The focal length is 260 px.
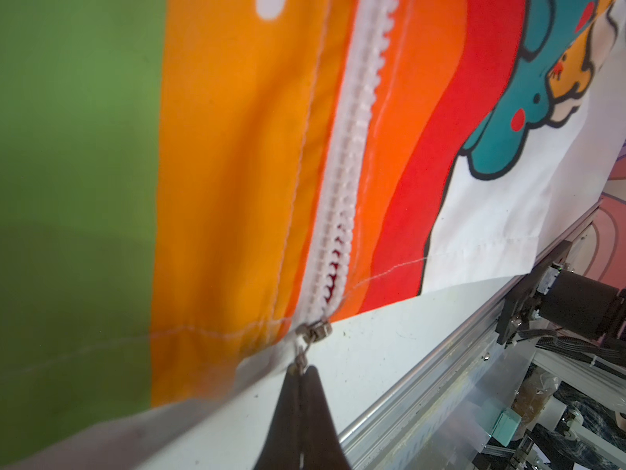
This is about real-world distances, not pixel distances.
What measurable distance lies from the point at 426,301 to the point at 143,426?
0.486ft

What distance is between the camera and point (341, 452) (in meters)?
0.061

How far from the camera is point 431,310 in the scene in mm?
174

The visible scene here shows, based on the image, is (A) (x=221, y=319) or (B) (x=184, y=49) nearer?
(B) (x=184, y=49)

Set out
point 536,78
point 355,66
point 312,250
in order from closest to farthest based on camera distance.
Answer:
point 355,66, point 312,250, point 536,78

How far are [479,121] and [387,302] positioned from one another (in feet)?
0.275

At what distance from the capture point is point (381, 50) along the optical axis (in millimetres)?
65

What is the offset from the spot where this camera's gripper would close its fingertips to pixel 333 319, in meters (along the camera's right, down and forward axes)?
(0.014, -0.017, 0.012)

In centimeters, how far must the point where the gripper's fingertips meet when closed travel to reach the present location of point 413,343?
10.9

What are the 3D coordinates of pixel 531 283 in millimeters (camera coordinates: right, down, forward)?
(244, 51, 312)

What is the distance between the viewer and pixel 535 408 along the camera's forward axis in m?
0.717

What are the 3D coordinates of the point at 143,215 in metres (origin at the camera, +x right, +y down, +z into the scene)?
(-0.034, -0.004, 0.050)

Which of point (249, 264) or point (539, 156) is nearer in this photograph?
point (249, 264)

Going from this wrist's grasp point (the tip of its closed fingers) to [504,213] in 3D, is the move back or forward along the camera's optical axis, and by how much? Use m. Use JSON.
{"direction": "forward", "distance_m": 0.070}

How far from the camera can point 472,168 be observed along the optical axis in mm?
125

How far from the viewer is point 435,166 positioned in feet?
0.345

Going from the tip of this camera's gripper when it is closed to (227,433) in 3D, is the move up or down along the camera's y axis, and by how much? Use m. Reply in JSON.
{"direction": "down", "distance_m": 0.019}

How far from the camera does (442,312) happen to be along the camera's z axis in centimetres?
19.0

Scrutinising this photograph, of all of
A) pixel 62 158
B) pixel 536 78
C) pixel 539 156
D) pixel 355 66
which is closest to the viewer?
pixel 62 158

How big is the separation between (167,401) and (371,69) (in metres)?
0.099

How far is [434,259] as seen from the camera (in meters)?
0.142

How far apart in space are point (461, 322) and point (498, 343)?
166mm

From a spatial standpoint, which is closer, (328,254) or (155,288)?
(155,288)

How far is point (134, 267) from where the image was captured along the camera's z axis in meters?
0.053

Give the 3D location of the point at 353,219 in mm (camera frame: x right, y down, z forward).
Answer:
(13, -5, 90)

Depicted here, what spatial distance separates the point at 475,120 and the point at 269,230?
9.7 cm
